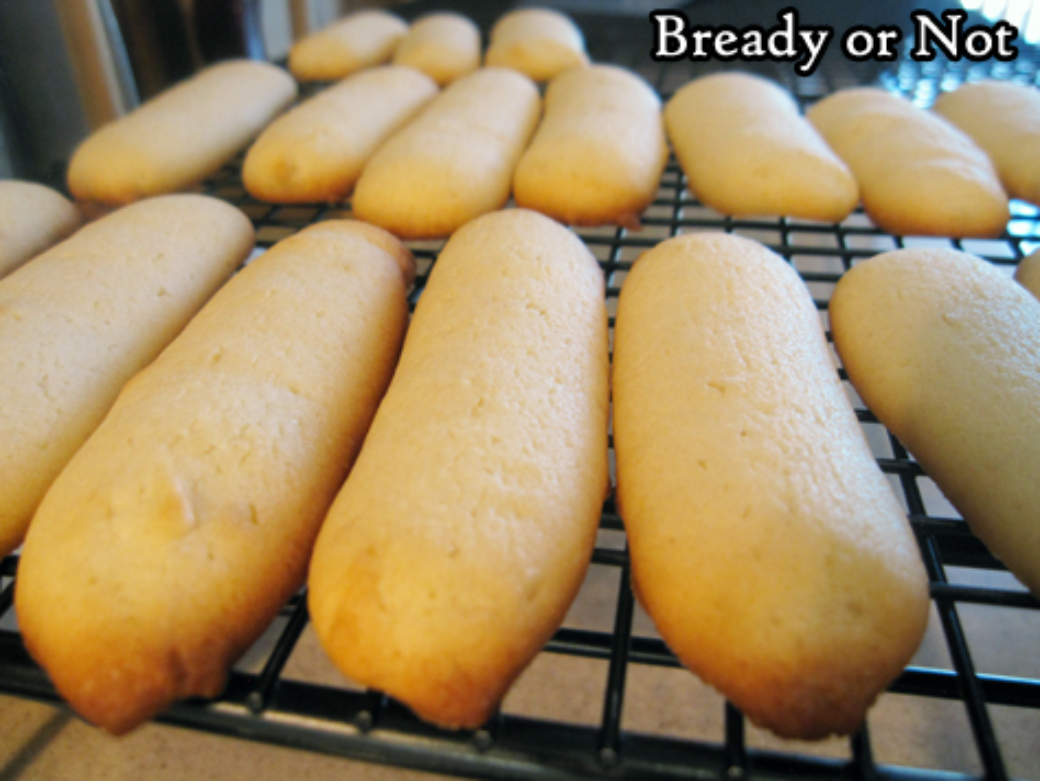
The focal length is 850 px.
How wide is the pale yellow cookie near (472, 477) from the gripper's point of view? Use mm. The pale yellow cookie near (472, 477) measures 30 mm across.
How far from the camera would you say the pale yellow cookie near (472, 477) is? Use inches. Looking through the camera, the pale yellow cookie near (472, 477) is about 4.1 in away.
